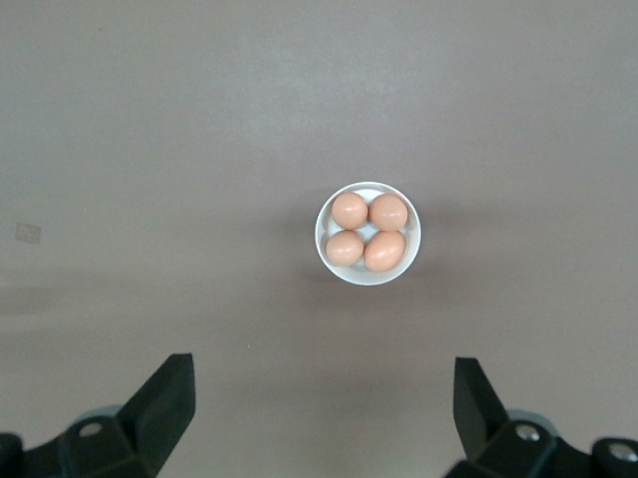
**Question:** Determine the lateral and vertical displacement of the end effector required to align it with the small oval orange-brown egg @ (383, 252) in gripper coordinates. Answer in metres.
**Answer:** 0.044 metres to the right; 0.033 metres down

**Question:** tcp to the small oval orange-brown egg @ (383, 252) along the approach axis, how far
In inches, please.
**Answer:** around 13.3 inches

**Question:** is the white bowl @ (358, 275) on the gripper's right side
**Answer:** yes

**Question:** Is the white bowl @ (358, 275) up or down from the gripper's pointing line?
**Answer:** down

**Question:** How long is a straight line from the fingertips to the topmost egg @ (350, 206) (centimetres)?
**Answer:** around 33.3 centimetres

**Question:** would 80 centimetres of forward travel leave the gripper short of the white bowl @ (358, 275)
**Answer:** no

